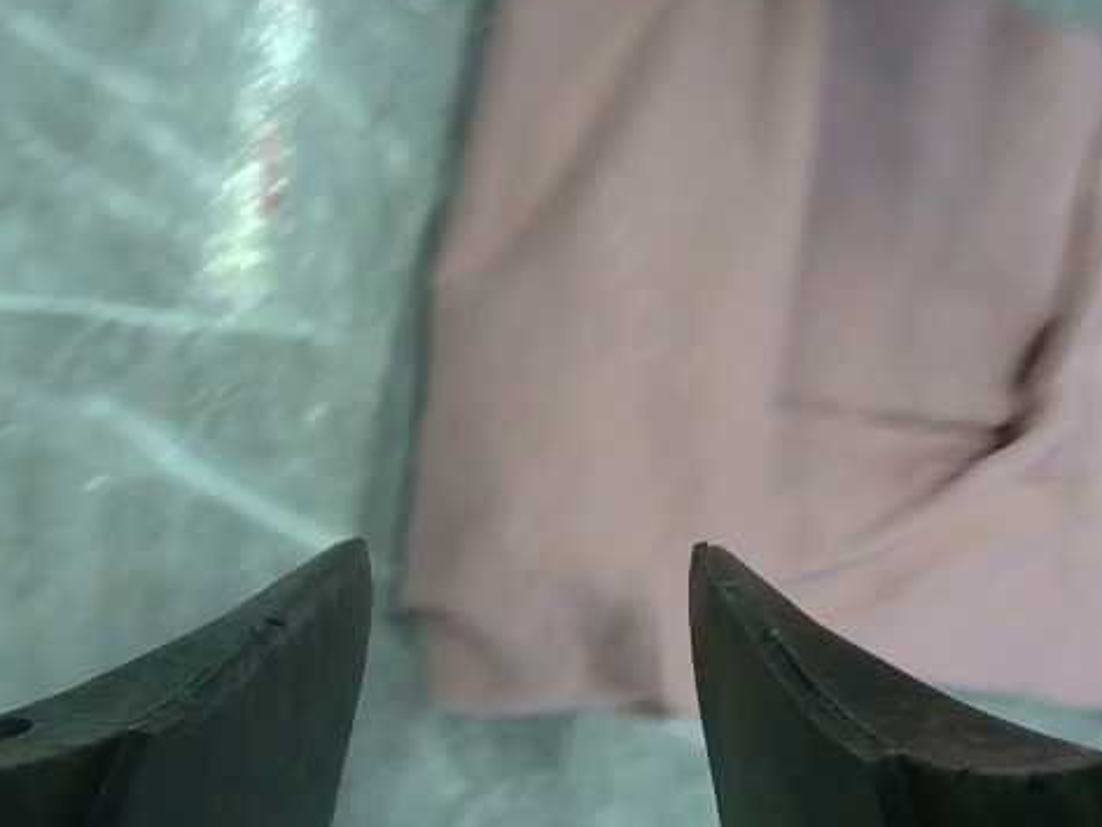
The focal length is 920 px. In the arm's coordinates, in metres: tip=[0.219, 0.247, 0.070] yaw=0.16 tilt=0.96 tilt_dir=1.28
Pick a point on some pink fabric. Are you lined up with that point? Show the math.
Pink fabric: at (844, 276)
Where the gripper would land if lowered vertically: (427, 537)
Gap right in the picture ≈ 0.129 m
Gap up in the picture ≈ 0.062 m
Picture right, in the arm's axes = (cos(yaw), sin(yaw)) = (cos(0.16), sin(0.16)) = (0.987, 0.159)
Picture up, in the arm's axes = (-sin(yaw), cos(yaw)) = (-0.159, 0.987)
Move = gap right × picture right + gap up × picture up = 0.129 × (0.987, 0.159) + 0.062 × (-0.159, 0.987) = (0.117, 0.082) m
New position = tip + move = (0.219, 0.247) + (0.117, 0.082) = (0.336, 0.329) m
Length of the move = √(0.117² + 0.082²) = 0.143 m
Lined up (within 0.02 m)? 0.143 ≥ 0.02, so no
